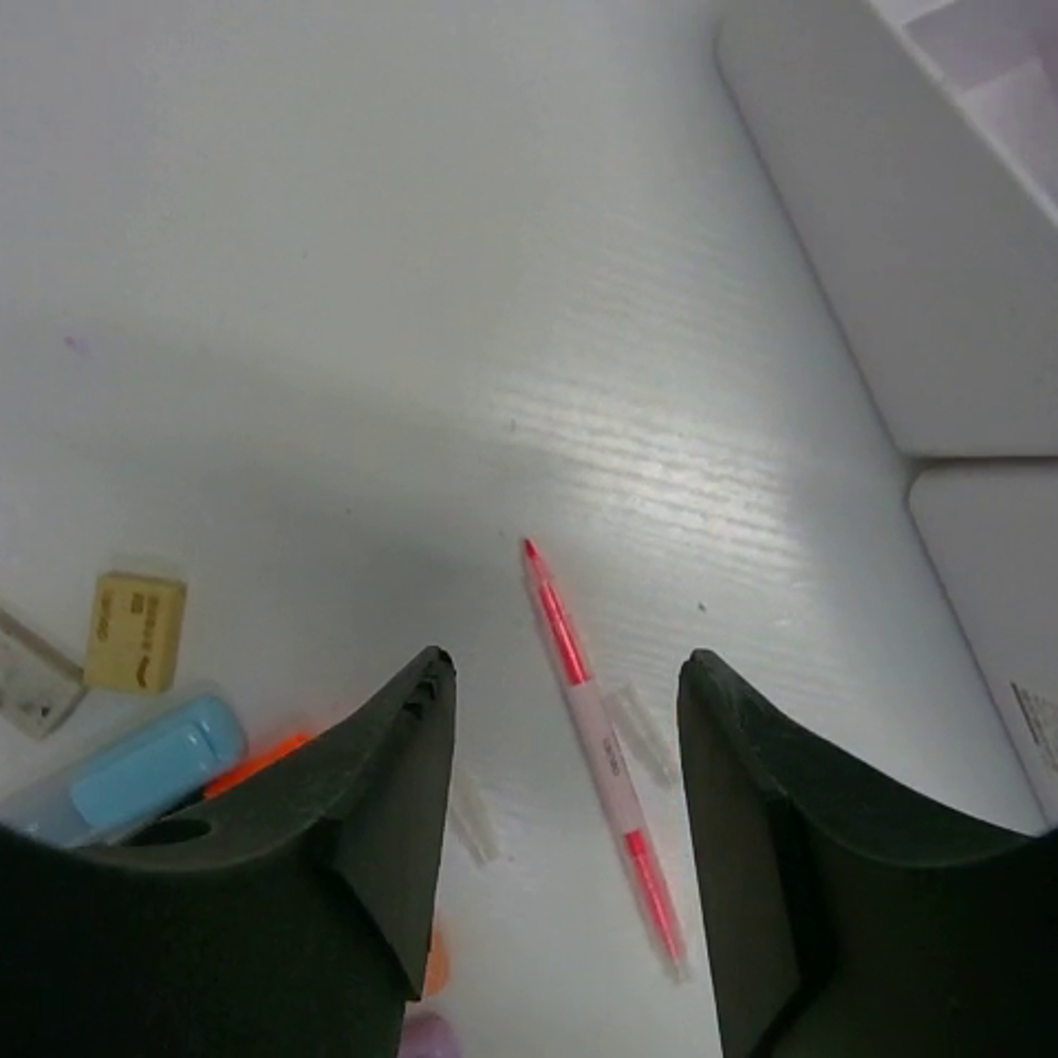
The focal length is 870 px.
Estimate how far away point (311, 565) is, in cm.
25.5
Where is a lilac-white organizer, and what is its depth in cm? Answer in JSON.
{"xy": [1023, 186], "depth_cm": 15.3}
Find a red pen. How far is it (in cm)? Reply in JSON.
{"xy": [618, 794], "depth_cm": 26.2}
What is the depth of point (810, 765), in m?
0.092
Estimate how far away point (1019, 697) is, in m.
0.249
